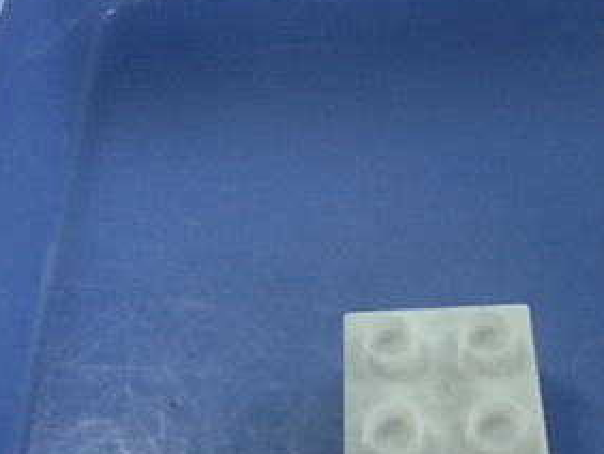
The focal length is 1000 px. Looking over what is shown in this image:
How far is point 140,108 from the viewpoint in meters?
0.235

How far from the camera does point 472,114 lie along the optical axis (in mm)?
223

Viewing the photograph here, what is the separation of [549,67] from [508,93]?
0.012 metres

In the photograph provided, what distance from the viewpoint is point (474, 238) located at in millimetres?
203

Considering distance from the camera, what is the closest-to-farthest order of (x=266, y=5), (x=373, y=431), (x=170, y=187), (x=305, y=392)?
1. (x=373, y=431)
2. (x=305, y=392)
3. (x=170, y=187)
4. (x=266, y=5)

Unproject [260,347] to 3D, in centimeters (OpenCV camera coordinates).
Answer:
(-0.8, 2.3, 19.3)

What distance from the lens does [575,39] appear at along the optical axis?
23.3 cm

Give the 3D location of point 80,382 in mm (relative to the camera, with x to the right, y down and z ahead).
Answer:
(-42, 30, 193)

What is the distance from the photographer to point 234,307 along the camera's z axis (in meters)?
0.199

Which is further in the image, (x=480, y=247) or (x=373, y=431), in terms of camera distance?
(x=480, y=247)

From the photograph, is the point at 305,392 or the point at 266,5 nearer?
the point at 305,392

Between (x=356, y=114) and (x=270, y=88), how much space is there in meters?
0.022

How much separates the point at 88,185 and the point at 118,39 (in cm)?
4.6

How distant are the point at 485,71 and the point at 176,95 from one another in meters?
0.072

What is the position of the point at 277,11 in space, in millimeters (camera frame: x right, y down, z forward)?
(-6, -54, 250)

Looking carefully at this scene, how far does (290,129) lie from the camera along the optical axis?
226mm

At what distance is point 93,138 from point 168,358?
6.3cm

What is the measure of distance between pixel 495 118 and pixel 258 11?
2.70 inches

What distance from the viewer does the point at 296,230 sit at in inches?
8.22

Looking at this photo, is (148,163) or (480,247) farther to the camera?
(148,163)

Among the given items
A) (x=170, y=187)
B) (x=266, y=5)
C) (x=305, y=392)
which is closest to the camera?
(x=305, y=392)

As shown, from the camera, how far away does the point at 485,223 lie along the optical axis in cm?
20.5

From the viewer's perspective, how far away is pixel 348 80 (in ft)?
0.765
